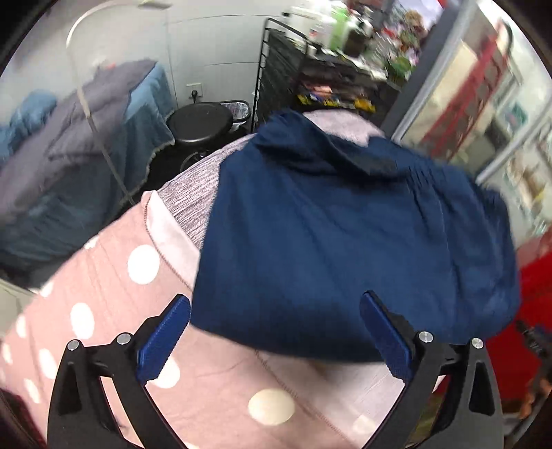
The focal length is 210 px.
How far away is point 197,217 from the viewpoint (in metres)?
0.358

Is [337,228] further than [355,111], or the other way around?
[355,111]

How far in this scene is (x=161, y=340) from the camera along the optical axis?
0.234 feet

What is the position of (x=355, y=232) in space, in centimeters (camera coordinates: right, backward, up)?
(8.3, -20.9, -0.2)

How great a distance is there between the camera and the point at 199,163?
40.5 cm

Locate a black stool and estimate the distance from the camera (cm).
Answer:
(200, 123), 80.9 cm

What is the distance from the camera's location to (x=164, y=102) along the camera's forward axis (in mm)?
701

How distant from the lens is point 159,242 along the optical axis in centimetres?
33.3

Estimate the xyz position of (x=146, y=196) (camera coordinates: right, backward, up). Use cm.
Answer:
(-26.7, -37.5, 7.3)

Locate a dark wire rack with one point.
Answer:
[286,73]

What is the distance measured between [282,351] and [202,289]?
0.092 m

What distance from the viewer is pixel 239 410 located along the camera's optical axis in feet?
0.783

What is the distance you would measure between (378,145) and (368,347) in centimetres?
29.7

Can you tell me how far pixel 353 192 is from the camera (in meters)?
0.230

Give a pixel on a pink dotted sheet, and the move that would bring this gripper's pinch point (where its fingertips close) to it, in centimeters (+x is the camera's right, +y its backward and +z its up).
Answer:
(114, 297), offset (-28.9, -15.4, -8.4)

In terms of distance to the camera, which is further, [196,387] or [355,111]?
[355,111]

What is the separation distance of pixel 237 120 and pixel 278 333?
1.099m

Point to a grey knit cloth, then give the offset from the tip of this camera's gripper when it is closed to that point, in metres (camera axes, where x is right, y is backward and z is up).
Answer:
(197, 193), offset (-0.147, -0.244, 0.105)

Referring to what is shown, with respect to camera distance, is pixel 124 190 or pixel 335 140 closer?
pixel 335 140

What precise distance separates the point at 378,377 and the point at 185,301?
0.356 metres

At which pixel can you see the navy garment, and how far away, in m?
(352,235), 0.207 m

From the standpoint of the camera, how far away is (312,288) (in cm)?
17.3
